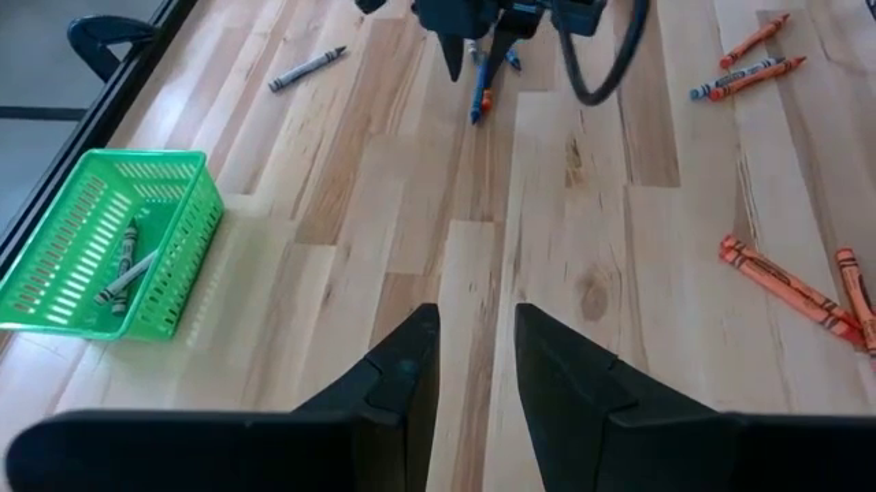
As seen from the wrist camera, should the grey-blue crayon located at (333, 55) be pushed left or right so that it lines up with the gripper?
right
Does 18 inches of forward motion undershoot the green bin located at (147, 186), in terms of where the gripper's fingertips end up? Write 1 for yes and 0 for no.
0
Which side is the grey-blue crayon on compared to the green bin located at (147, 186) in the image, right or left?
right
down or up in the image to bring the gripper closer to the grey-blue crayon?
up
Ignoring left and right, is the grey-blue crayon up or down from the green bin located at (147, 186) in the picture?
up
